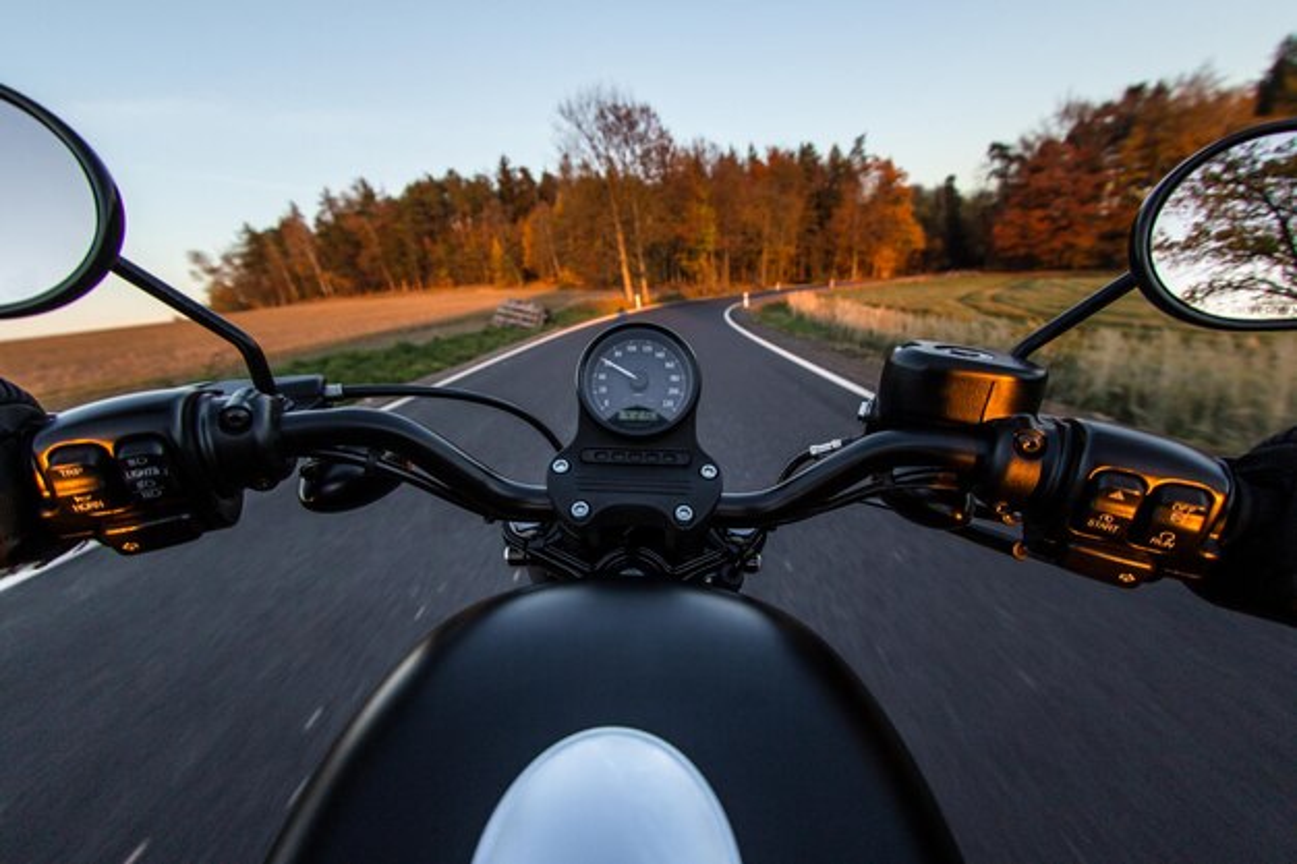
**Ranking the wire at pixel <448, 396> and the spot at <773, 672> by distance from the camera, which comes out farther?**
The wire at pixel <448, 396>.

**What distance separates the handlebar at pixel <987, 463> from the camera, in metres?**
Approx. 0.38 m.

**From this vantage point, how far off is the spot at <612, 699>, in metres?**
Approx. 0.28 m.

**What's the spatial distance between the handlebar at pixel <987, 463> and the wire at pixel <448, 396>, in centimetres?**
Approx. 37 cm.

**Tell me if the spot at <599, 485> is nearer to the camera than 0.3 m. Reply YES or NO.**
NO.

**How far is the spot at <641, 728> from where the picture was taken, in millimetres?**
Approx. 265 mm.

